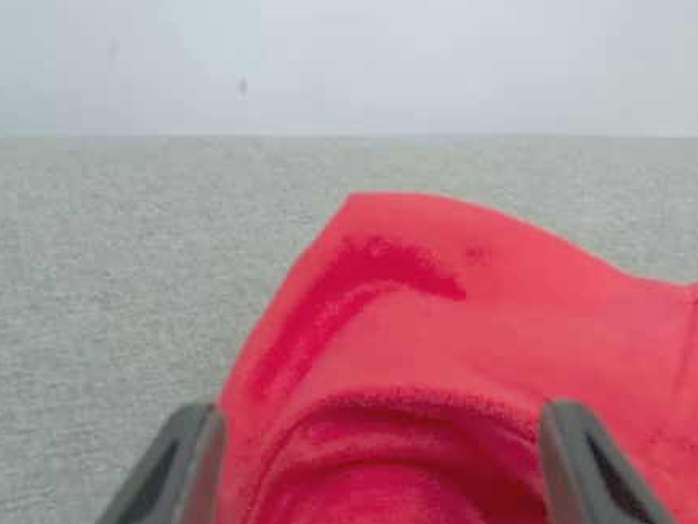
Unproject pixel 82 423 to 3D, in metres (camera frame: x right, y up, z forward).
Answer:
(-0.059, -0.036, 0.173)

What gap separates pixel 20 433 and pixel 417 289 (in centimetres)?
9.3

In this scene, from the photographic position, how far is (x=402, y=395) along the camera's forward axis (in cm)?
10.9

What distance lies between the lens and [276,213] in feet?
0.860

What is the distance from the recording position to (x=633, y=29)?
0.684 metres

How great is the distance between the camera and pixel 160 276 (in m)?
0.221

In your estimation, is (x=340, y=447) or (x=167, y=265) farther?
(x=167, y=265)

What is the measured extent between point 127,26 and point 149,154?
0.853 ft

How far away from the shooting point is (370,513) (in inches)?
4.19

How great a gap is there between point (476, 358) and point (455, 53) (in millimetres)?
538

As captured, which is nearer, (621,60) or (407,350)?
(407,350)

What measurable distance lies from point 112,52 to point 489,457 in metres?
0.472

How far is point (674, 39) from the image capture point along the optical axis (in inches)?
27.86

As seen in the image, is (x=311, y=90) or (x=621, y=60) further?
(x=621, y=60)

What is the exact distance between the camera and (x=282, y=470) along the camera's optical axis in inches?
4.31

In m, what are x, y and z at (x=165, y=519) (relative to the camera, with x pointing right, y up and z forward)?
(-0.019, -0.027, 0.080)

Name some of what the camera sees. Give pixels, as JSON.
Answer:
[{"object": "red garment", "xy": [492, 460]}]

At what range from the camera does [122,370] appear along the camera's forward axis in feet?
0.615
